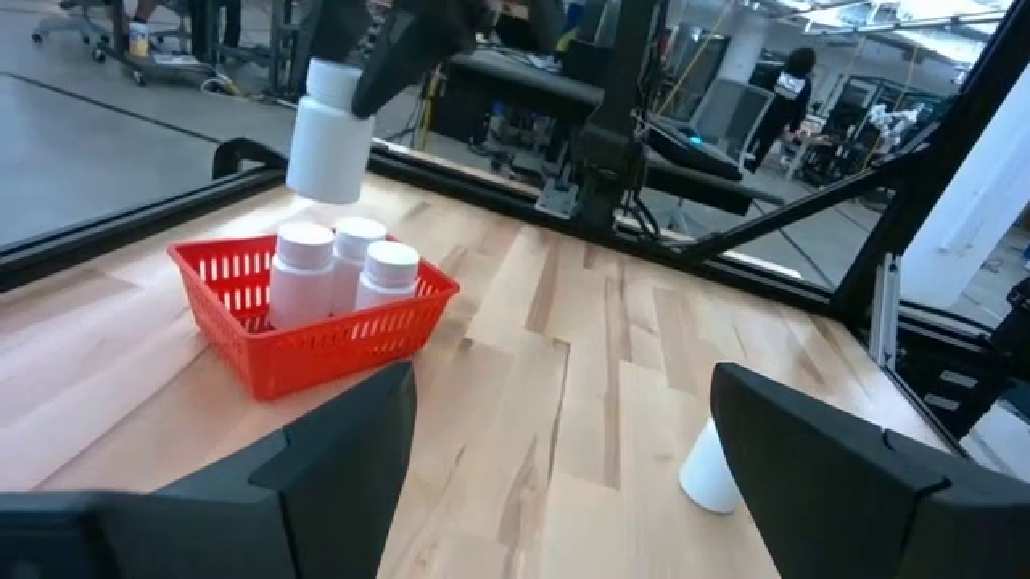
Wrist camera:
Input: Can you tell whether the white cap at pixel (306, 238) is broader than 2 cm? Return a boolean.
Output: True
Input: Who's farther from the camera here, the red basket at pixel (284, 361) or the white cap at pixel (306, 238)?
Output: white cap
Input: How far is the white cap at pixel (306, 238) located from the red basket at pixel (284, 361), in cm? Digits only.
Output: 9
